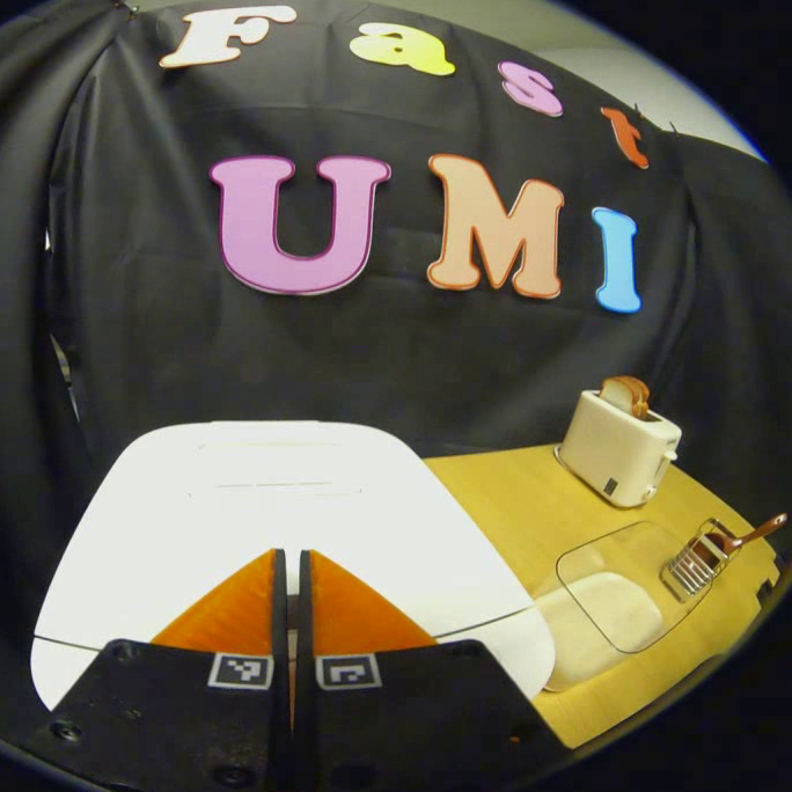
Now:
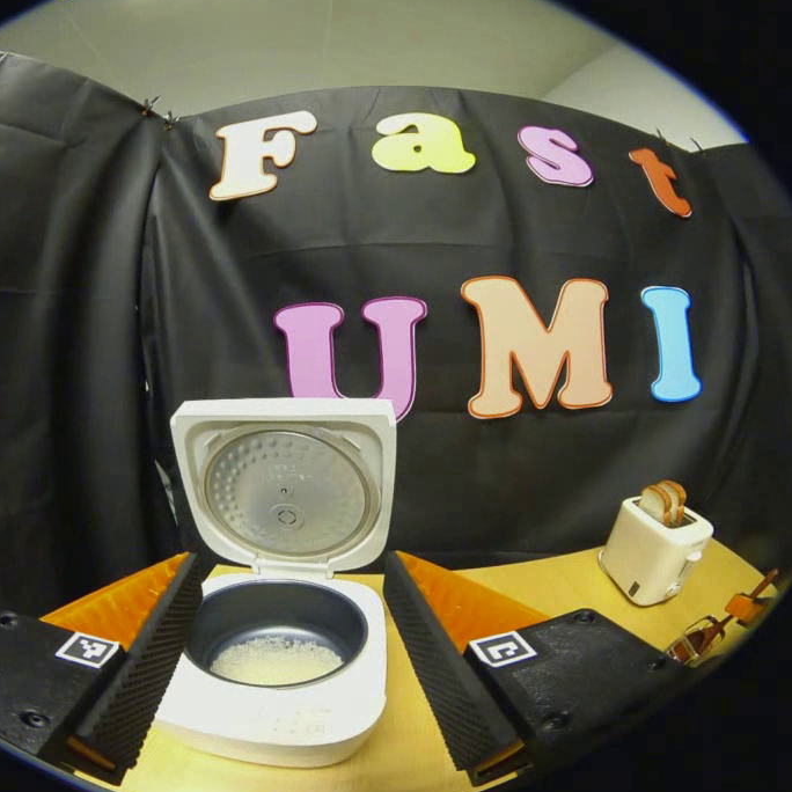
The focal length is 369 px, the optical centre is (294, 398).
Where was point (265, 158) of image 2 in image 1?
[232, 36]
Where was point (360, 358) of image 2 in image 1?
[306, 219]
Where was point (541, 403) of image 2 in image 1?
[497, 283]
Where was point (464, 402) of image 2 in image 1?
[423, 267]
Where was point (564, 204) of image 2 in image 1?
[532, 123]
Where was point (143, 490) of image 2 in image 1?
[36, 375]
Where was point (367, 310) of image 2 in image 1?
[324, 167]
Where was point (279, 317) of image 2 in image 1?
[217, 170]
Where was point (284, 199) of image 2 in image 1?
[244, 69]
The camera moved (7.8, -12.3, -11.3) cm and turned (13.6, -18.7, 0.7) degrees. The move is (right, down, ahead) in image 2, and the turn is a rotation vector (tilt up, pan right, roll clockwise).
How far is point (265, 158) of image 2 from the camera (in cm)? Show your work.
Same point in image 1: (232, 36)
Lens distortion: too large to triangulate
Depth by eye ≈ 68.0 cm
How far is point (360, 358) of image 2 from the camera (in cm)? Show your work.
Same point in image 1: (306, 219)
Lens distortion: too large to triangulate
Depth by eye ≈ 68.3 cm
